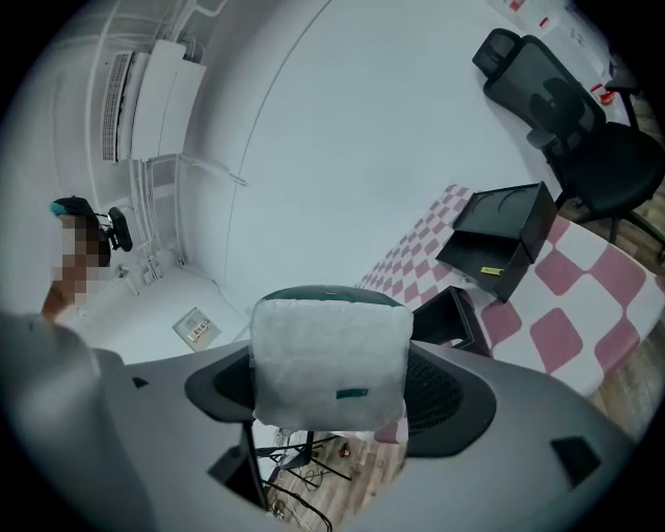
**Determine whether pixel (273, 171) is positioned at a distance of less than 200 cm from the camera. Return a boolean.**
True

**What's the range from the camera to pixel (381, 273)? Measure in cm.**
About 92.5 cm

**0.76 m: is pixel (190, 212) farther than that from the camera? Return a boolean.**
True

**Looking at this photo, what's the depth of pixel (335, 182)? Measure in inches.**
About 37.2 in

